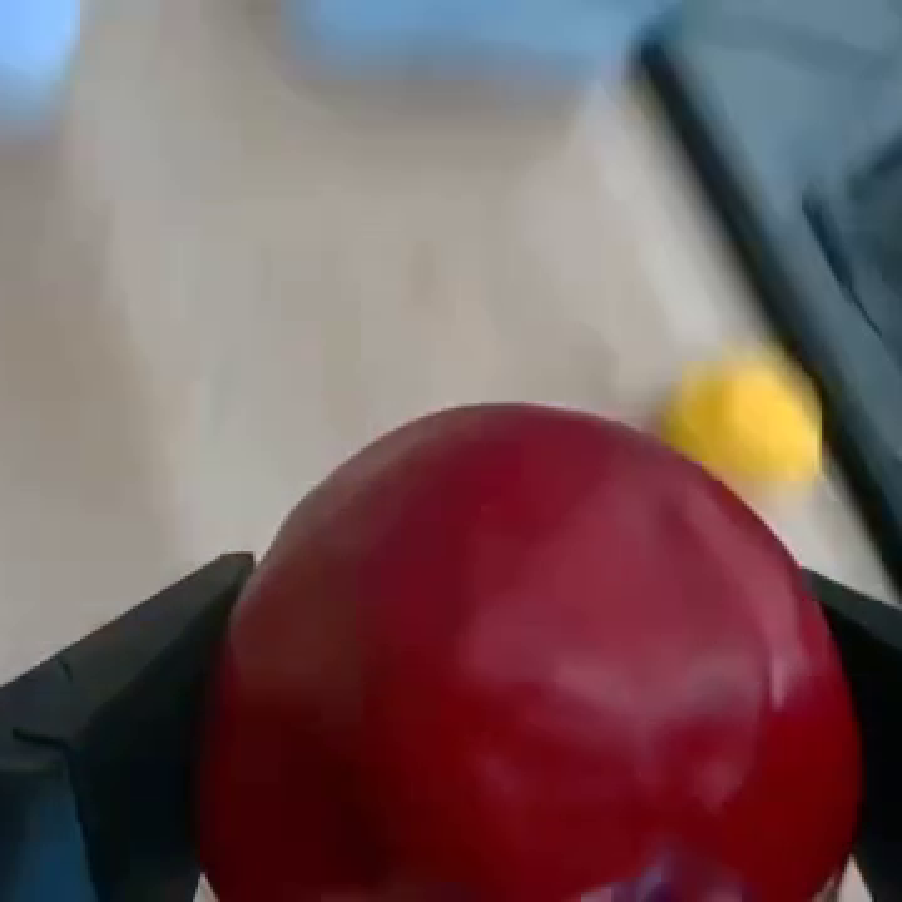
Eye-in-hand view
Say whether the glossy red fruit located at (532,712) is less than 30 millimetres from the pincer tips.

no

